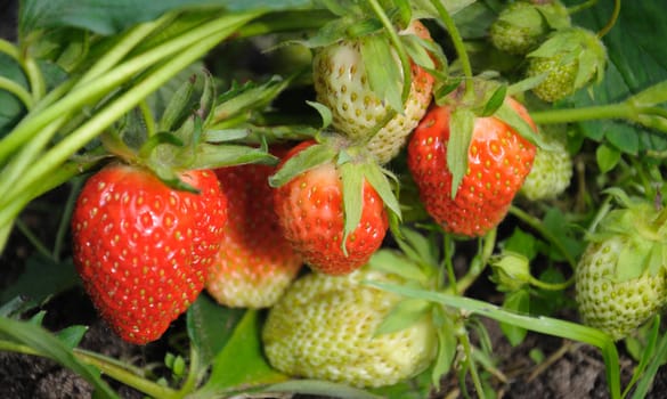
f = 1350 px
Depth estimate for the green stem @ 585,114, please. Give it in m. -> 0.327 metres
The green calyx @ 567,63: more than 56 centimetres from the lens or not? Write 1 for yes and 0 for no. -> 0
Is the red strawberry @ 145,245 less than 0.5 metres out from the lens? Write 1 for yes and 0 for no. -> 1
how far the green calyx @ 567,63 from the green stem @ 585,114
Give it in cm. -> 1.5 centimetres
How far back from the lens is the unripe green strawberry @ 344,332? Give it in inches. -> 13.3 inches
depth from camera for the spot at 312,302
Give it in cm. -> 34.8 centimetres
